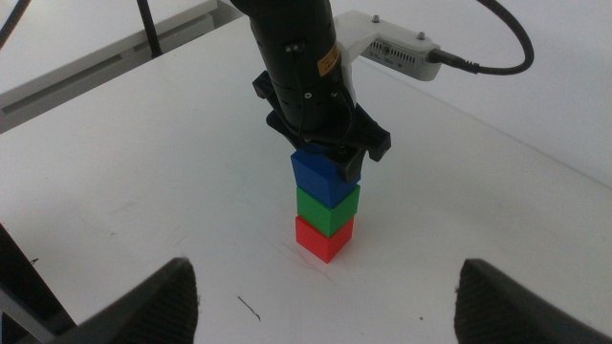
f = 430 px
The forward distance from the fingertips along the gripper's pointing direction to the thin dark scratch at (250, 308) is 29.8 cm.
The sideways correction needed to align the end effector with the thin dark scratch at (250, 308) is 7.0 cm to the left.
